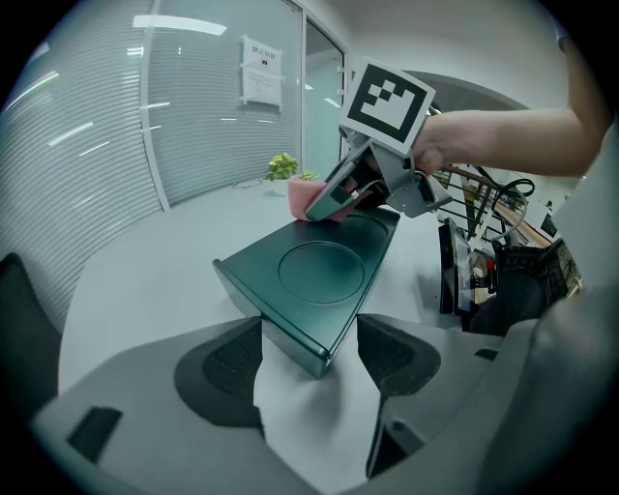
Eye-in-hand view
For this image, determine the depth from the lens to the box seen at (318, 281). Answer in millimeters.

106 mm

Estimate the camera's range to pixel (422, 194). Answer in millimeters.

140 mm

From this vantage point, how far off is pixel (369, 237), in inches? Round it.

5 in

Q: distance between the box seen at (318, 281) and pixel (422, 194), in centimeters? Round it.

16 cm

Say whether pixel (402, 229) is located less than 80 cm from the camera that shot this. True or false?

true

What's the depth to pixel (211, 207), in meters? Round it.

0.47 m

